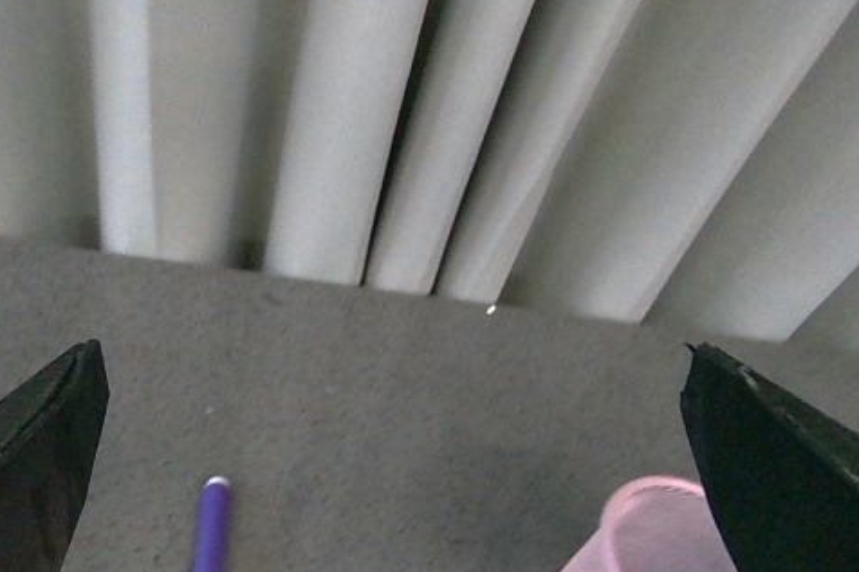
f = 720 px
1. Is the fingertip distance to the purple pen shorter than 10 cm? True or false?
false
